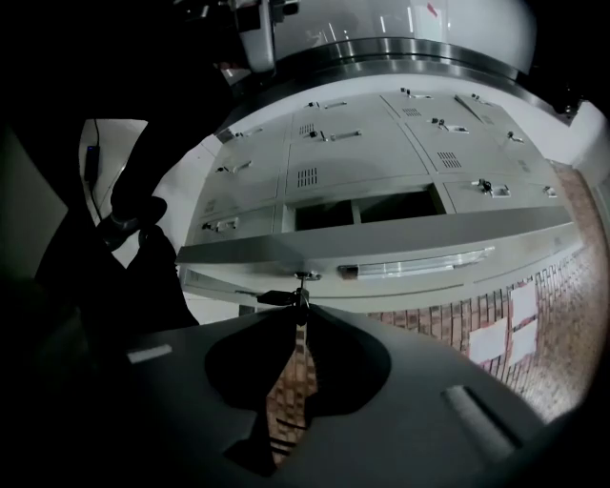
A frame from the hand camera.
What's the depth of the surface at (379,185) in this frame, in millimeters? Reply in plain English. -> Measured from the camera, the surface at (379,185) is 330 millimeters away.
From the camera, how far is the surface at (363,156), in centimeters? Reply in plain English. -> The surface at (363,156) lies at roughly 37.1 centimeters from the camera.
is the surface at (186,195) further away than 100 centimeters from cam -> no
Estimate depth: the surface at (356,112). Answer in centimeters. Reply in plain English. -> Looking through the camera, the surface at (356,112) is about 44.5 centimeters away.
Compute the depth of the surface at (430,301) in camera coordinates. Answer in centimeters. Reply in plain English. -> Measured from the camera, the surface at (430,301) is 22.3 centimeters away.
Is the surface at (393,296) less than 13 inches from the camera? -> yes
